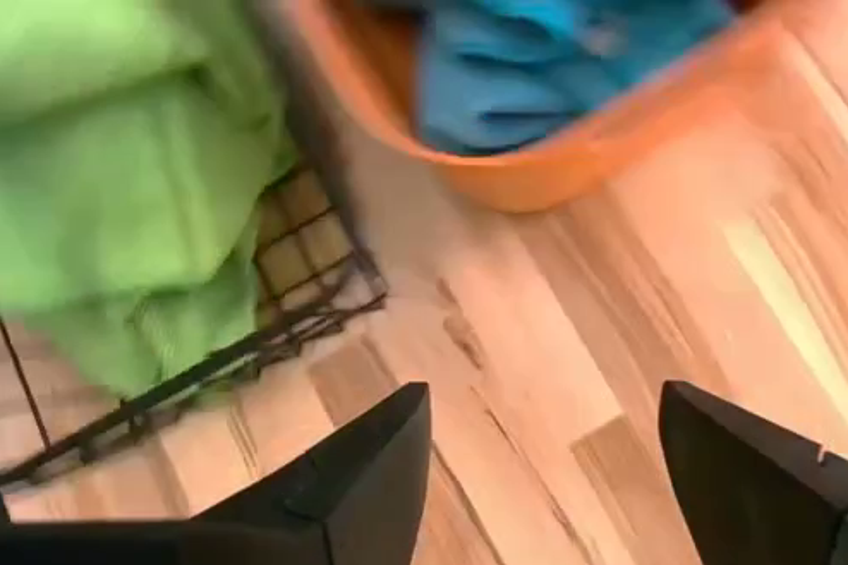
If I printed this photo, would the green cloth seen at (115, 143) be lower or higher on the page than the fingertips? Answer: Higher
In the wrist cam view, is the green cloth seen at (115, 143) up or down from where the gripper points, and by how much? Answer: 4.1 cm up
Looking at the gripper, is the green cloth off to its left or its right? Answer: Left
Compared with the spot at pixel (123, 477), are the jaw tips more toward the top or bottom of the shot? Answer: Top
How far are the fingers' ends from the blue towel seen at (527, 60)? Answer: 17.8 cm
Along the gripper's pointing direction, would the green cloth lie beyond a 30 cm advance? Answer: No
